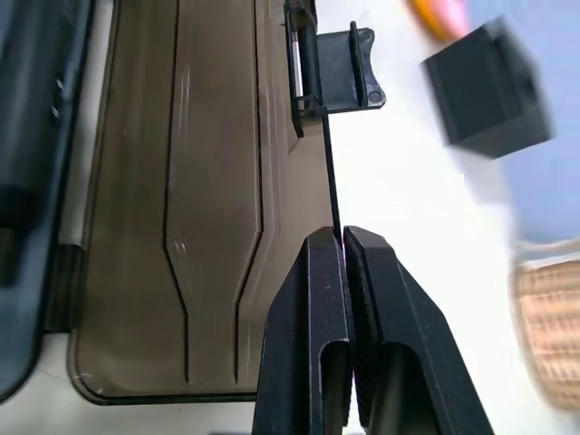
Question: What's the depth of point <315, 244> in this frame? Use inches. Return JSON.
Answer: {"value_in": 3.2}

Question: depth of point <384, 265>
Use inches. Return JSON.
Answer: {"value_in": 2.8}

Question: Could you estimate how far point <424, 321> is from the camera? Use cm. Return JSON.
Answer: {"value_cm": 6.2}

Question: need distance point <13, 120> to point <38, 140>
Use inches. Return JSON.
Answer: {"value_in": 0.4}

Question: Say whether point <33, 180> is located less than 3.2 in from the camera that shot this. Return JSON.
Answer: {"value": false}

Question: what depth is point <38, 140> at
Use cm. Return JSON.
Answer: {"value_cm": 11.9}

